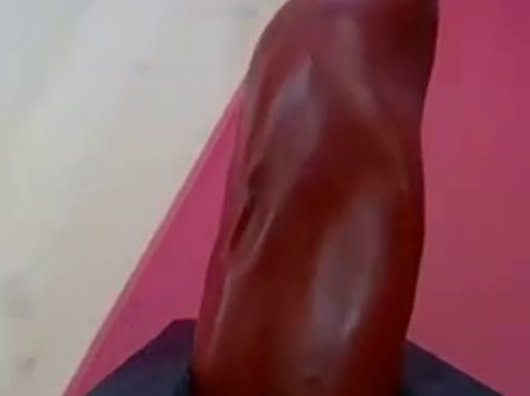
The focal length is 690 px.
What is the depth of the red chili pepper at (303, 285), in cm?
8.0
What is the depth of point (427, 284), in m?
0.164
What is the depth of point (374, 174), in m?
0.080
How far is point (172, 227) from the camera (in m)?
0.165
